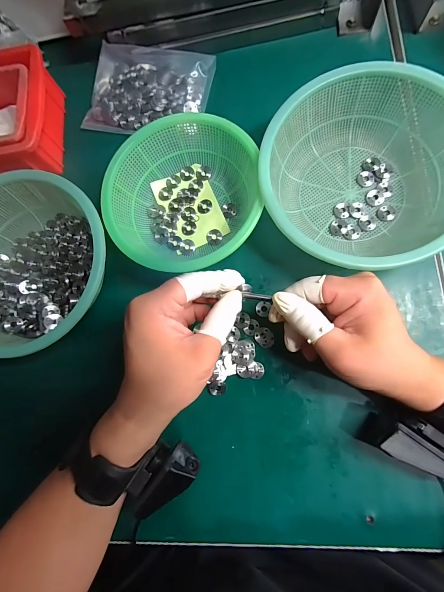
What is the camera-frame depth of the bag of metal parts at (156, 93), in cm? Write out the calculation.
Edge pixels: (93, 85), (207, 99)
Real size across the view: about 14.3 cm
Size in the image = sqrt((207 - 93)^2 + (99 - 85)^2) = 115 px
Focal length: about 290 px
Distance = focal length * real size / size in the image = 290 * 14.3 / 115 = 36.1 cm
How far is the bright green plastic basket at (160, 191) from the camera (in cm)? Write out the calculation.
Edge pixels: (100, 195), (260, 194)
Real size across the view: about 16.9 cm
Size in the image = sqrt((260 - 100)^2 + (195 - 194)^2) = 160 px
Distance = focal length * real size / size in the image = 290 * 16.9 / 160 = 30.6 cm
